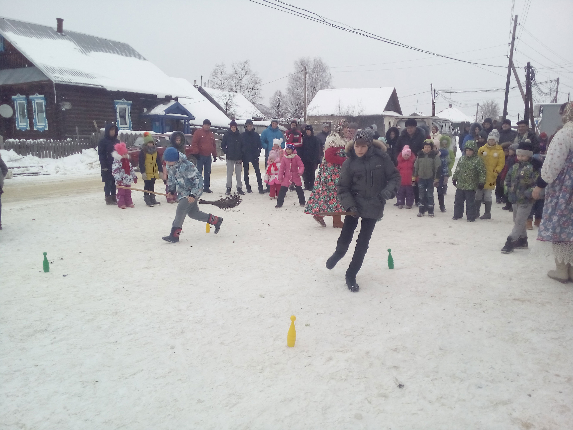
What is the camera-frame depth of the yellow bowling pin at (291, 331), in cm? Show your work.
Edge pixels: (292, 315), (291, 346)
Physical size across the view: about 25.8 cm
Size in the image = sqrt((292 - 291)^2 + (346 - 315)^2) = 31 px
Focal length: about 440 px
Distance = focal length * physical size / size in the image = 440 * 25.8 / 31 = 366.2 cm
